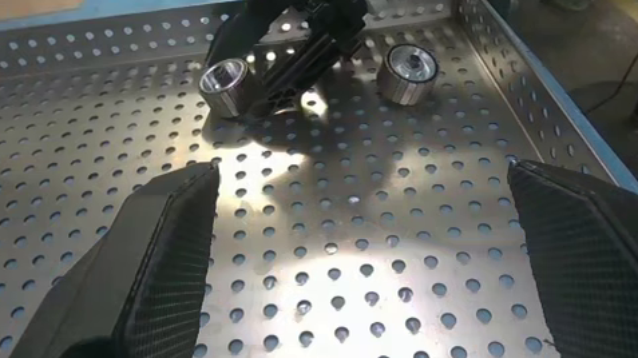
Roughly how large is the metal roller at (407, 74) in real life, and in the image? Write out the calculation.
Real size ~ 3.2 cm
Edges: (383, 65), (432, 85)
Size in pixels = sqrt((432 - 383)**2 + (85 - 65)**2) = 53 px
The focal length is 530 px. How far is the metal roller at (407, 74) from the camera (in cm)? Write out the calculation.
Depth = focal length * real size / size in pixels = 530 * 3.2 / 53 = 32.0 cm
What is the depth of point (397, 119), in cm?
31.5
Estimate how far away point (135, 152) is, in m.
0.318
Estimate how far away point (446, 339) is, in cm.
20.5
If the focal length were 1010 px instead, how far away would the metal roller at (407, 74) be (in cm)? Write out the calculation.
Depth = focal length * real size / size in pixels = 1010 * 3.2 / 53 = 61.0 cm
